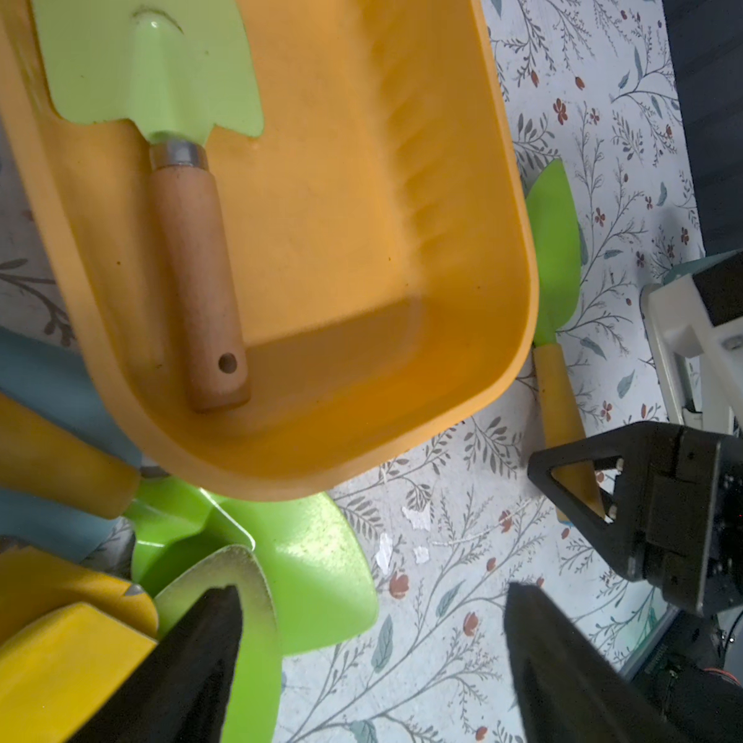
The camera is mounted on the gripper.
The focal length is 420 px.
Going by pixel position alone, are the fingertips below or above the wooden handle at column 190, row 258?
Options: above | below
below
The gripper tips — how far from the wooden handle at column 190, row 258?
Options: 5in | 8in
5in
